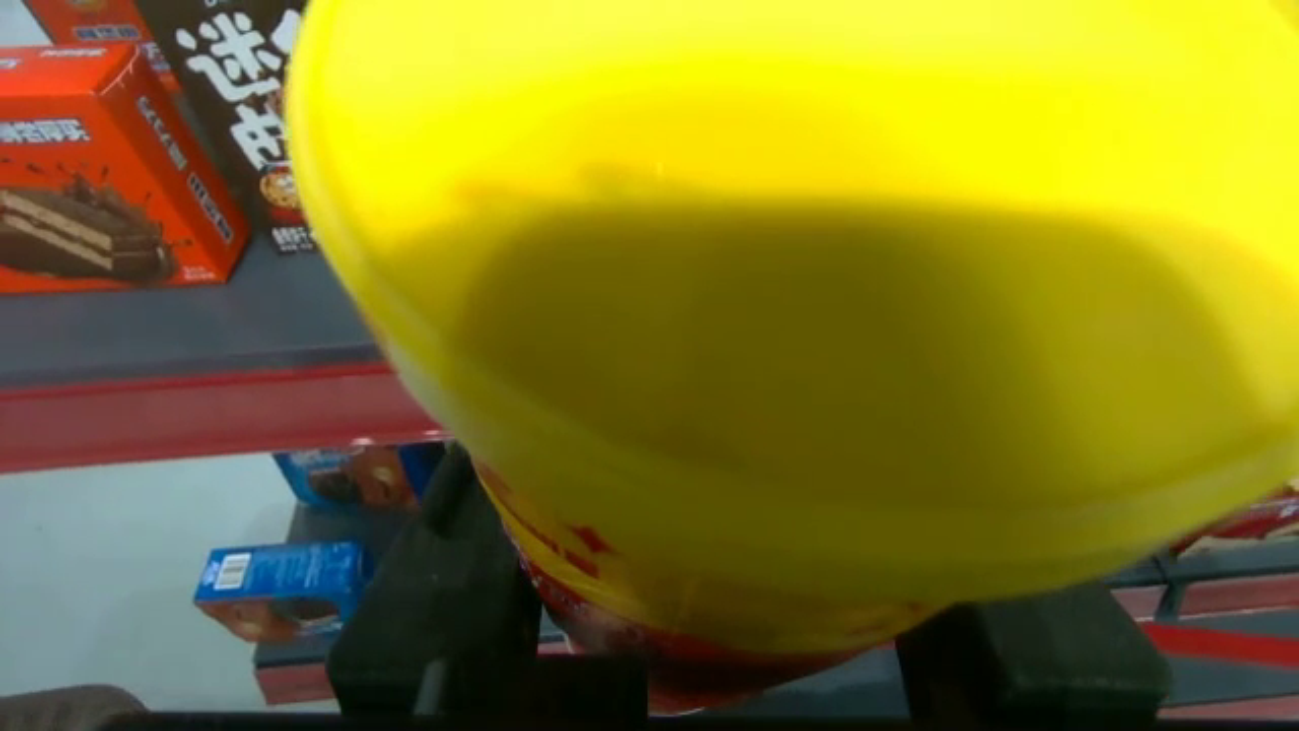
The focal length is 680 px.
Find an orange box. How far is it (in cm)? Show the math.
Location: (118, 214)
Edges: (124, 45), (124, 287)
Apparent size = 287 - 45 = 242 px
True size: about 10.9 cm
Distance from the camera = focal length * true size / apparent size = 680 * 10.9 / 242 = 30.6 cm
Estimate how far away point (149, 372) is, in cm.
28.8
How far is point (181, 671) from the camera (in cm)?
84.1
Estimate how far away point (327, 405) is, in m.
0.292
